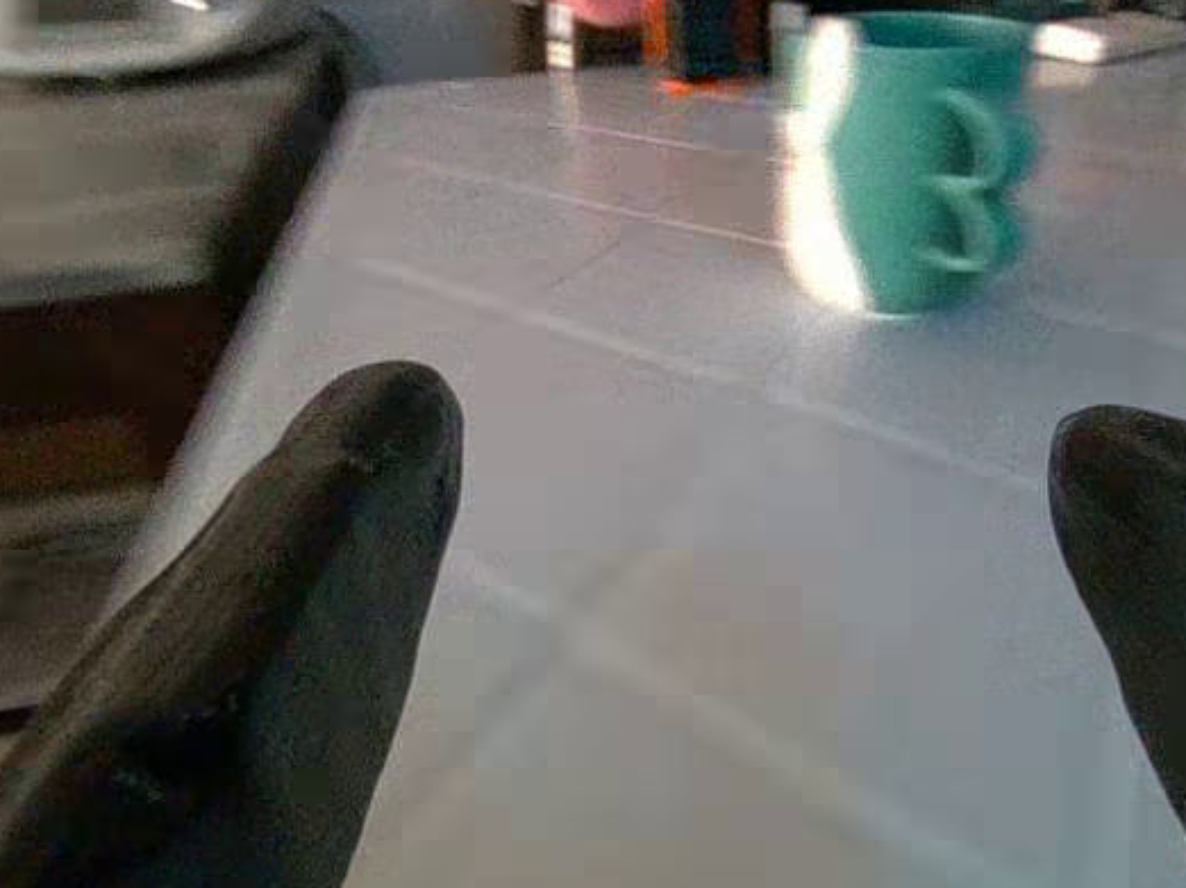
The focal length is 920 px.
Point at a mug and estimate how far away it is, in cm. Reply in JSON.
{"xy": [907, 128], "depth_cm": 27.0}
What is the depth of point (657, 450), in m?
0.255
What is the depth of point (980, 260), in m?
0.281
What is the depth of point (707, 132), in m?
0.548
